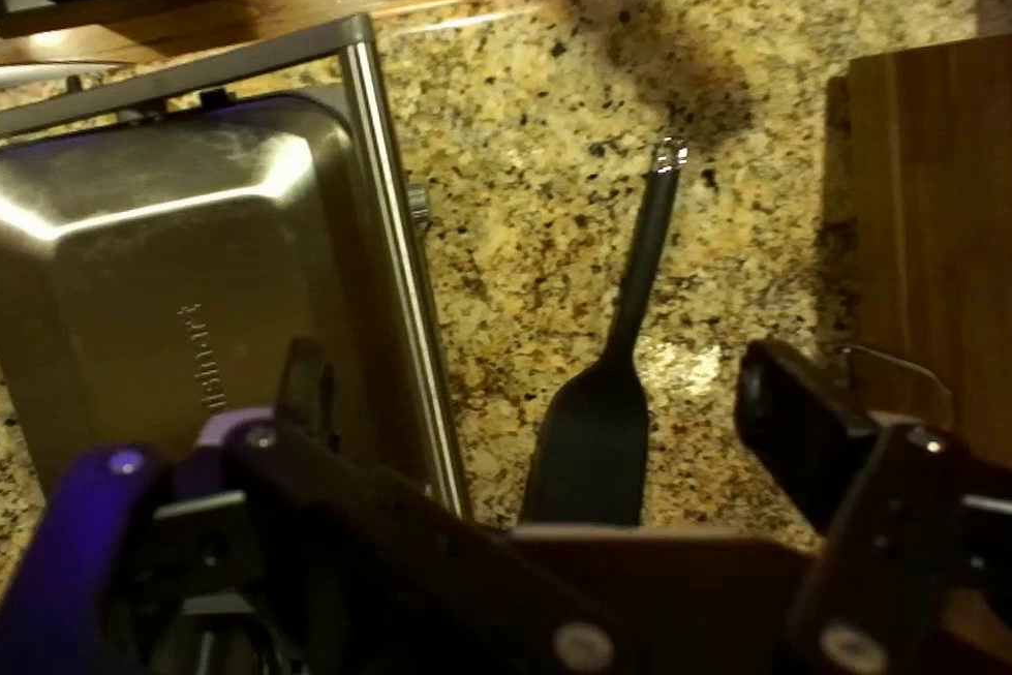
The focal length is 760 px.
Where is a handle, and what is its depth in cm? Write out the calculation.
Pixel: (669, 151)
Edge pixels: (618, 359), (674, 138)
Size in the image = √((674 - 618)² + (359 - 138)²) = 228 px
Physical size ≈ 17.7 cm
Distance from the camera = focal length · physical size / size in the image = 760 · 17.7 / 228 = 59.0 cm
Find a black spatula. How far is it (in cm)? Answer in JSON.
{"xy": [591, 454], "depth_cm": 60.9}
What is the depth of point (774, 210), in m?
0.609
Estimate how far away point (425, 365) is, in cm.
40.3
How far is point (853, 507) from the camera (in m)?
0.093
